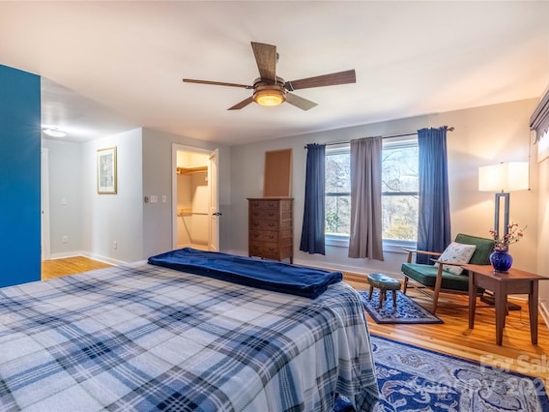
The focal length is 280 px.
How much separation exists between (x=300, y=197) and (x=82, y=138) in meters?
4.32

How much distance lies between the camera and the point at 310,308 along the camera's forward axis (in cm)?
130

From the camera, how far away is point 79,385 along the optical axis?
0.75 m

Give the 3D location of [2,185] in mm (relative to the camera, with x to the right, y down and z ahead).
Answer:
(-2398, -183, 2388)

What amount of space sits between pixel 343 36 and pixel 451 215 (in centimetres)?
286

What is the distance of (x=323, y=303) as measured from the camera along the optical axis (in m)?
1.37

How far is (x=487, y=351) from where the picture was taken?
2233mm

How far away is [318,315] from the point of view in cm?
125

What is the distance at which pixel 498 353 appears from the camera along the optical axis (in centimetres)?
221

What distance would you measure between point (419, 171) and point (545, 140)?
1.26m

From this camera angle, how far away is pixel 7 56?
2258 mm

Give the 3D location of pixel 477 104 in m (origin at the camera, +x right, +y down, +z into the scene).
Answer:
(2.54, -1.26, 3.47)

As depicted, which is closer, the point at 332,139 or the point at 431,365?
the point at 431,365

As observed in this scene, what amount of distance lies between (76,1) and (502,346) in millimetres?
3981

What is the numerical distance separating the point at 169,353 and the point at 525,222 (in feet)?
13.5

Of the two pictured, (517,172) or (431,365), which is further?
(517,172)

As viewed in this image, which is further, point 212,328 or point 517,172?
point 517,172

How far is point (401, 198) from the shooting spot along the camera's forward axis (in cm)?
416

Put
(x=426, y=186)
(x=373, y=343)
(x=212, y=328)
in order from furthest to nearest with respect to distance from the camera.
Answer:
(x=426, y=186)
(x=373, y=343)
(x=212, y=328)

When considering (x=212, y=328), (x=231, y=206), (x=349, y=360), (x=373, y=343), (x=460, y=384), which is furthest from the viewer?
(x=231, y=206)

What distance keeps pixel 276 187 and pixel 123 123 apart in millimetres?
2757

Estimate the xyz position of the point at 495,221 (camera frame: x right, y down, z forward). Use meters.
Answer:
(2.54, 0.18, 3.21)

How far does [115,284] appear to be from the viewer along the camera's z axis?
1.66 meters
